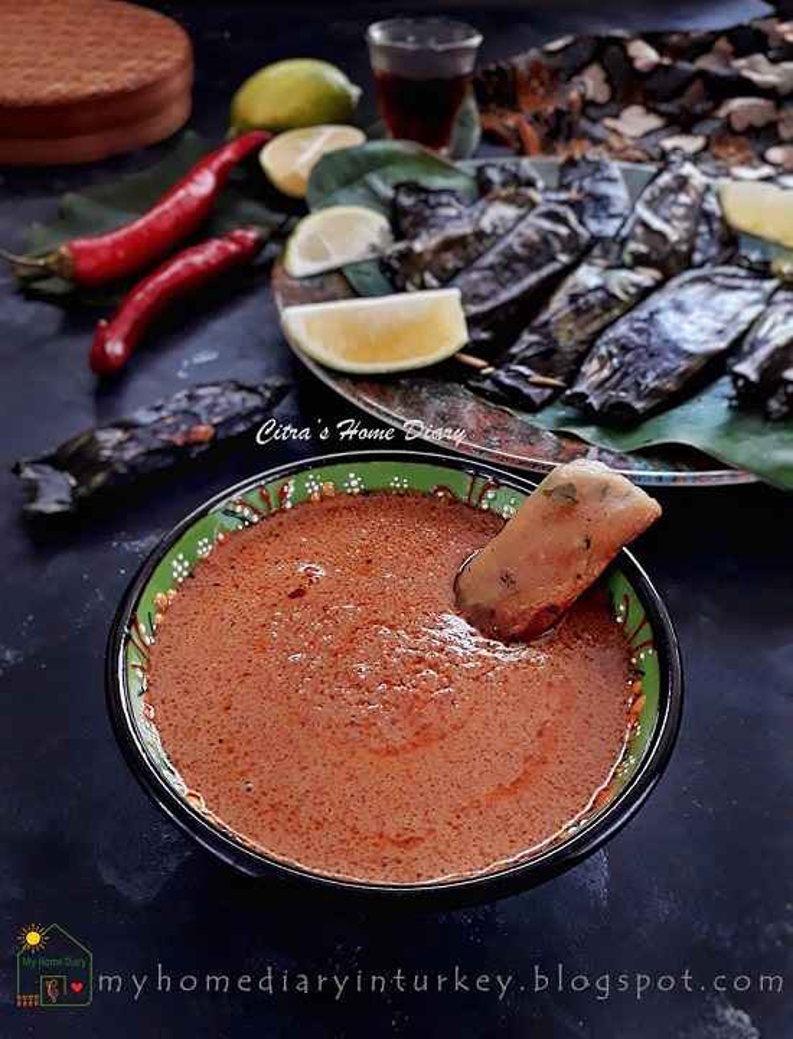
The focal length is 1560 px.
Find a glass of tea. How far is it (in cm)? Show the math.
Location: (421, 75)
Edge pixels: (421, 18), (421, 143)
Size in the image = 143 - 18 = 125 px
Physical size: about 5.7 cm
Depth = focal length * physical size / size in the image = 1560 * 5.7 / 125 = 71.1 cm
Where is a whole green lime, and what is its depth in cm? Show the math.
Location: (293, 97)
Edge pixels: (231, 107), (358, 87)
Size in the image = sqrt((358 - 231)^2 + (107 - 87)^2) = 129 px
Physical size: about 6.1 cm
Depth = focal length * physical size / size in the image = 1560 * 6.1 / 129 = 73.8 cm
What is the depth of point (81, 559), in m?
0.521
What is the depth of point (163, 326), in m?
0.629
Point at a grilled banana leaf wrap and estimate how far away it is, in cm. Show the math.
Location: (144, 442)
Edge pixels: (26, 505), (286, 384)
Size in the image = sqrt((286 - 26)^2 + (505 - 384)^2) = 287 px
Physical size: about 10.0 cm
Depth = focal length * physical size / size in the image = 1560 * 10.0 / 287 = 54.4 cm
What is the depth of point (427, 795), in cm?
41.0
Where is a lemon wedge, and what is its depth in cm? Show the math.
Location: (379, 331)
Edge pixels: (286, 336), (466, 326)
Size in the image = sqrt((466 - 286)^2 + (336 - 326)^2) = 180 px
Physical size: about 6.6 cm
Depth = focal length * physical size / size in the image = 1560 * 6.6 / 180 = 57.2 cm
